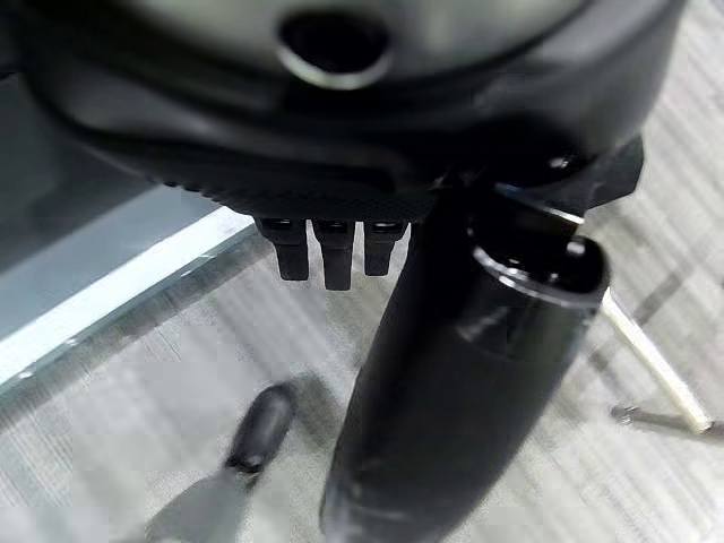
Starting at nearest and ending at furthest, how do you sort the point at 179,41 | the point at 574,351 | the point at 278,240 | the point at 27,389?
the point at 179,41 → the point at 574,351 → the point at 278,240 → the point at 27,389

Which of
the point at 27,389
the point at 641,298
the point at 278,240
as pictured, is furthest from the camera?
the point at 641,298

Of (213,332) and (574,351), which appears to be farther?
(213,332)

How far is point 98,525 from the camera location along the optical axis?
49.8 cm

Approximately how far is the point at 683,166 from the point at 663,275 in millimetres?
250

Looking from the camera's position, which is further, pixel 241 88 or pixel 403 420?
pixel 403 420

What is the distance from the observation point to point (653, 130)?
0.77 metres

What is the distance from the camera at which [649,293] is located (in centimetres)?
72.7

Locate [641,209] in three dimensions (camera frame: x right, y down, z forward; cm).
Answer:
(57.3, -16.2, 74.6)

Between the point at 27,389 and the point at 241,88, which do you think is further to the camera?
the point at 27,389

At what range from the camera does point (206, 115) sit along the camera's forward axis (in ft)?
0.16

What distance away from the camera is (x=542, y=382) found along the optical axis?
6.6 cm

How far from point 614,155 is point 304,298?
56.8 cm

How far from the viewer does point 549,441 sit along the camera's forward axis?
654mm

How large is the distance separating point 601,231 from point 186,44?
33.85 inches

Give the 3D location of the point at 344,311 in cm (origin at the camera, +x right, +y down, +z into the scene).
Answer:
(-6.0, 4.8, 60.8)

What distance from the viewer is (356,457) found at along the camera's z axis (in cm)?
8.6

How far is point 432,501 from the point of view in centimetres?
8.3

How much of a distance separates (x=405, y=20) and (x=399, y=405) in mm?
67

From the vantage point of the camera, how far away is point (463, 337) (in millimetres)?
64

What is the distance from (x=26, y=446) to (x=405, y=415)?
0.71 m

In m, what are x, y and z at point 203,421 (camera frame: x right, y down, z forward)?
(-0.273, 0.213, 0.535)
